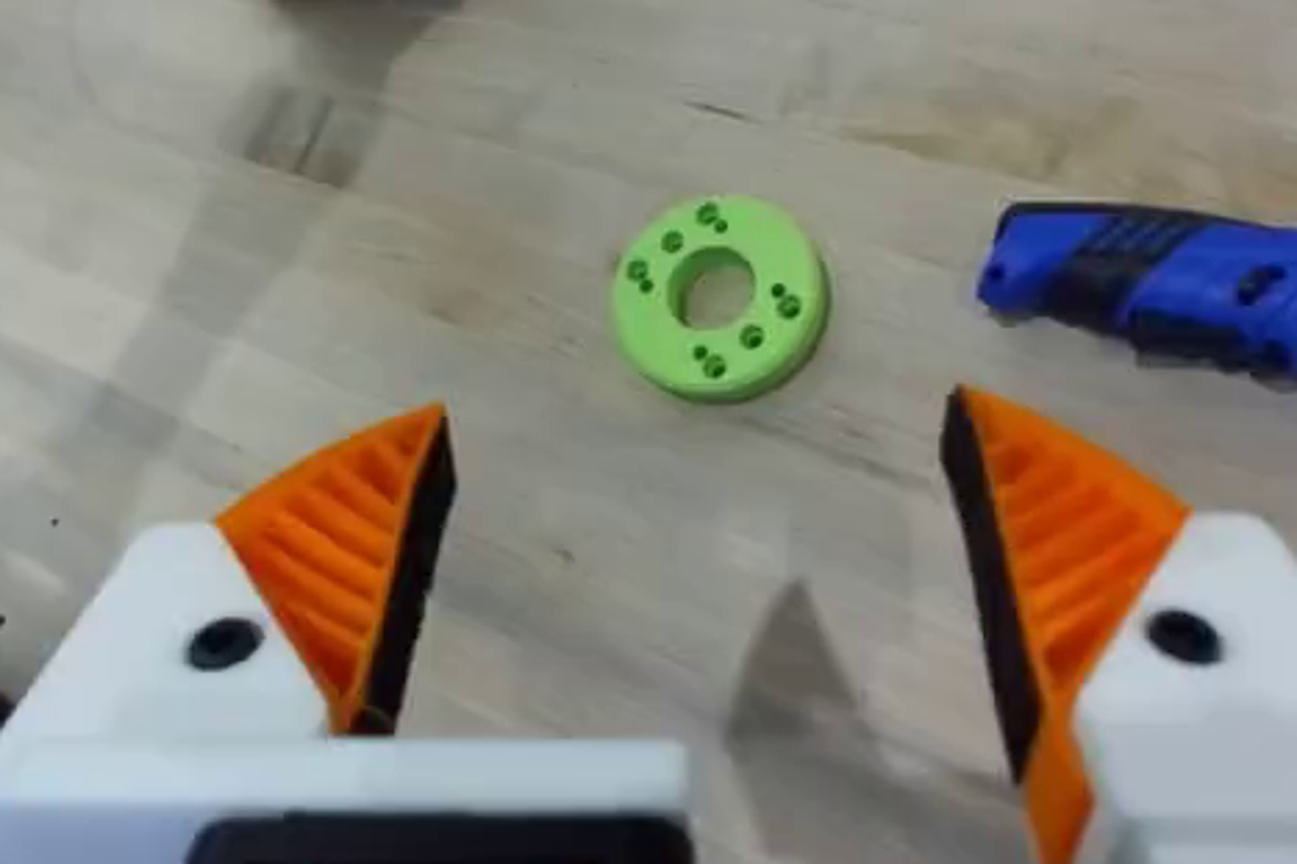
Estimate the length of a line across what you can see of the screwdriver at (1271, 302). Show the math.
True size ≈ 5.2 cm
Edge pixels: (1258, 377), (1286, 227)
Size in the image = √((1286 − 1258)² + (377 − 227)²) = 153 px
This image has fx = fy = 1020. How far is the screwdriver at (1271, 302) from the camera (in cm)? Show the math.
Distance from the camera = focal length × true size / size in the image = 1020 × 5.2 / 153 = 34.7 cm
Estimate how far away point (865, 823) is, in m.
0.358
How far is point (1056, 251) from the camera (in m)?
0.365
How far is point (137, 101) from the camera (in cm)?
58.7
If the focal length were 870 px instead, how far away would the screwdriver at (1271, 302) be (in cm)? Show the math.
Distance from the camera = focal length × true size / size in the image = 870 × 5.2 / 153 = 29.6 cm
